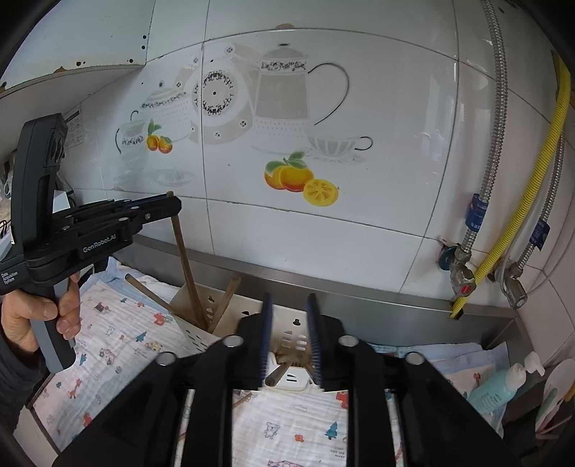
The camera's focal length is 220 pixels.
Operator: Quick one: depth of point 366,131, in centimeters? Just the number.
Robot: 22.0
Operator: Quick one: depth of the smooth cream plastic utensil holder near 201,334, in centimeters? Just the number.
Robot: 23.6
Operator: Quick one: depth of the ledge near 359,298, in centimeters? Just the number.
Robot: 32.1
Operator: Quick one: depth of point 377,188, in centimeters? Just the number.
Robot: 25.3
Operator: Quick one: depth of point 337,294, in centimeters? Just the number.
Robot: 32.9
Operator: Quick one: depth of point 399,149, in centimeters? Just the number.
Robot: 21.9
